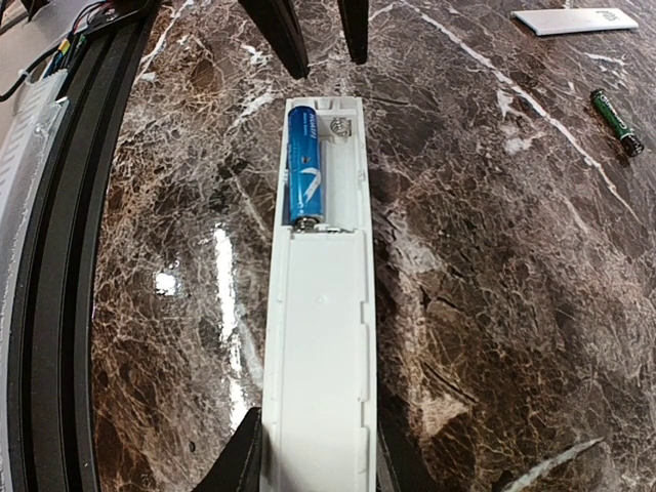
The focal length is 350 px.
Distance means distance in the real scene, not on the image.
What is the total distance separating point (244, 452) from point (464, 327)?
0.078m

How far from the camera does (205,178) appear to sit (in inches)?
5.73

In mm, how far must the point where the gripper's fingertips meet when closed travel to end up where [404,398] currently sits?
28

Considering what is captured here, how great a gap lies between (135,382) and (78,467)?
0.157ft

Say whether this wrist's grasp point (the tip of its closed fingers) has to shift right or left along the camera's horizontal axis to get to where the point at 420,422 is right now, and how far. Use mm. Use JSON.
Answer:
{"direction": "right", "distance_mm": 31}

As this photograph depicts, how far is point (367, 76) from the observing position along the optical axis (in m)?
0.163

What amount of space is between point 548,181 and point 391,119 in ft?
0.247

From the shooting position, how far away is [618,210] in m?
0.116

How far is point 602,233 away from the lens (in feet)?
0.372

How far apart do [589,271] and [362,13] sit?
4.77 inches

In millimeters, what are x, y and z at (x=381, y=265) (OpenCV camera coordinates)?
(22, 6, 120)

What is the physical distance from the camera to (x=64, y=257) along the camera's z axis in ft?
0.453

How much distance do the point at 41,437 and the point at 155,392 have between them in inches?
2.65

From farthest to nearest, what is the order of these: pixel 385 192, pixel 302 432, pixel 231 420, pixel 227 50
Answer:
pixel 227 50, pixel 385 192, pixel 231 420, pixel 302 432

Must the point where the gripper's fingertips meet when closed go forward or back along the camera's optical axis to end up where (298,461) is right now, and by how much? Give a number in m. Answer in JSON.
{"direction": "back", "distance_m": 0.019}

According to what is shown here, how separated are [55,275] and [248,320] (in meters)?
0.103

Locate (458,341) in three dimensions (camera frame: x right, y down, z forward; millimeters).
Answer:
(46, 31, 105)

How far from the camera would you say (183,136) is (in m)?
0.160

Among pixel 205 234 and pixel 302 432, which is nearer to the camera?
pixel 302 432

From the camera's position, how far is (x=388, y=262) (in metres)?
0.120

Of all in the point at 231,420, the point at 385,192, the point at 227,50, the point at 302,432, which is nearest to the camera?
the point at 302,432

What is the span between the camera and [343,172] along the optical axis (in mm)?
117

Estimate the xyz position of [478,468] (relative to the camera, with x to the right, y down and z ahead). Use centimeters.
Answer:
(5.0, 6.9, 8.7)

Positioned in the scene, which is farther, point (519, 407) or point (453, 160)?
point (453, 160)

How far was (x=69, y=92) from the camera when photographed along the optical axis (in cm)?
20.3

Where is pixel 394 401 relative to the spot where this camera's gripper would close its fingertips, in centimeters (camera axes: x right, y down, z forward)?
(2.3, -0.4, 0.7)

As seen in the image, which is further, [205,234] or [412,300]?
[205,234]
